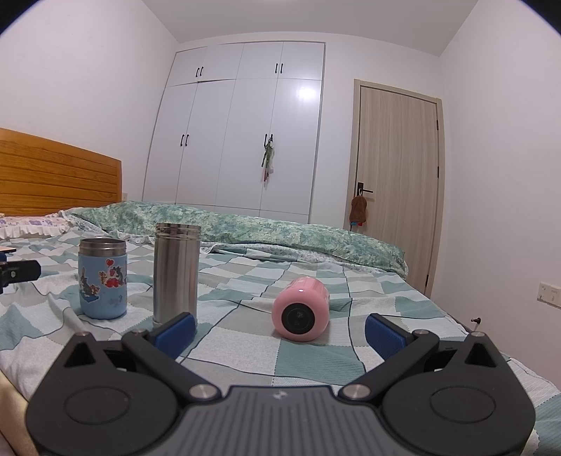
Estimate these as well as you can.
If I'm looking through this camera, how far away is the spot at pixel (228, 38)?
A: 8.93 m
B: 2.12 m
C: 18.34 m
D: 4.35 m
B
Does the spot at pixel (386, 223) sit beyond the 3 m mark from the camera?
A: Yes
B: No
B
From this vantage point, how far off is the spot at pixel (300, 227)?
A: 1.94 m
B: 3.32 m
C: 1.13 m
C
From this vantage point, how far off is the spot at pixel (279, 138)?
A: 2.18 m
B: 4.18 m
A
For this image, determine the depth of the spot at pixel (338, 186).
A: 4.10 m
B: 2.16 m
B
